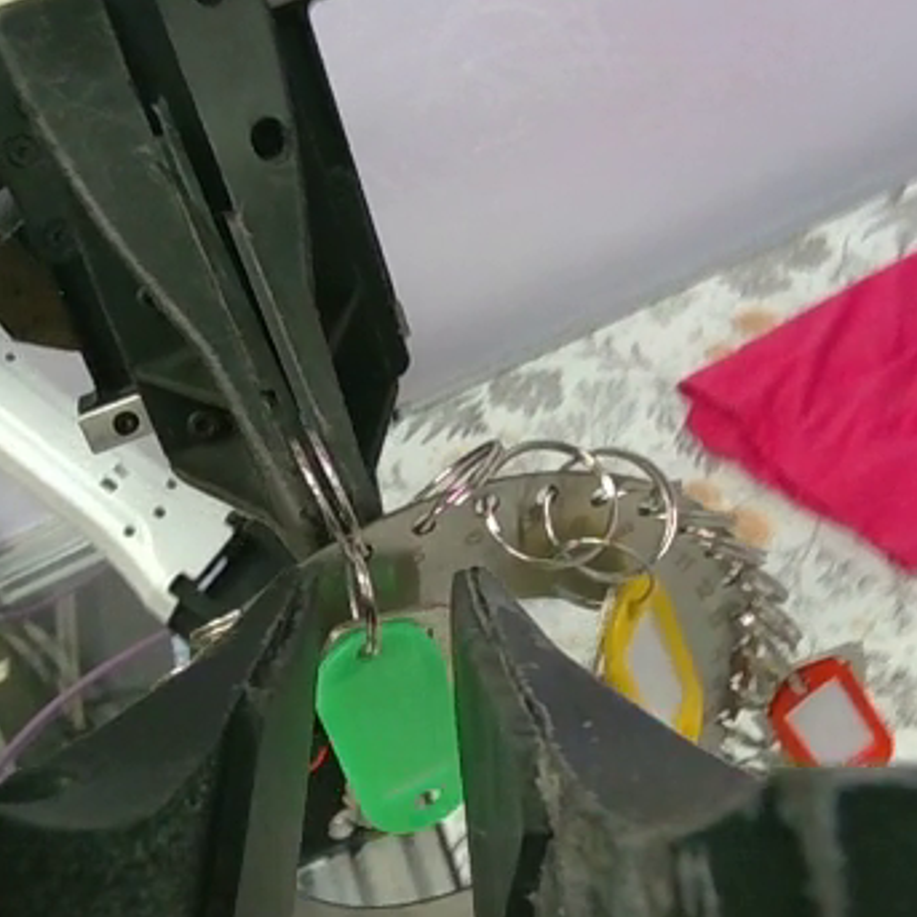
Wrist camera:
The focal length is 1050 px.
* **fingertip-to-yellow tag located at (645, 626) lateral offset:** right 4.6 centimeters
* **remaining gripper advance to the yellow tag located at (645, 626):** 1.5 centimeters
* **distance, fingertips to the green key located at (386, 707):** 3.1 centimeters
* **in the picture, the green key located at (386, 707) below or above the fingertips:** below
